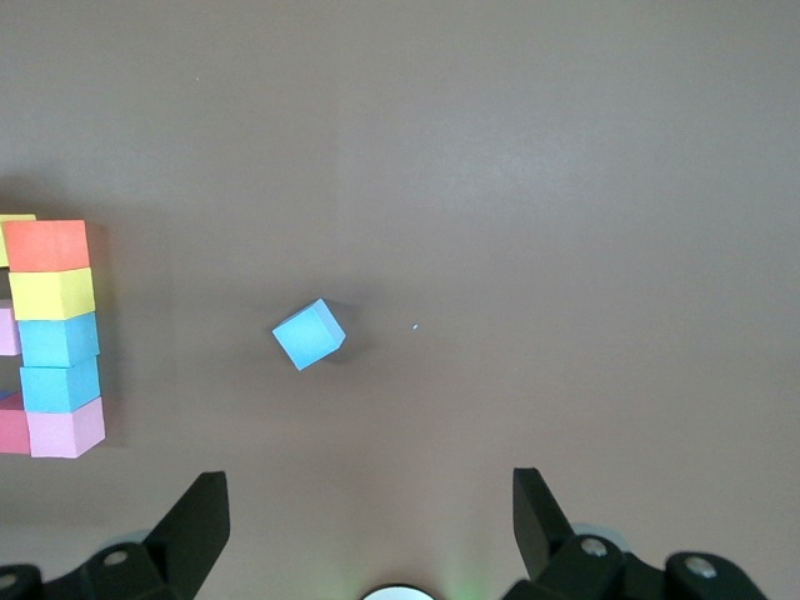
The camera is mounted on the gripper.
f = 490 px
Tell me how wide the yellow block at (x=45, y=296) is. (in metres)
0.057
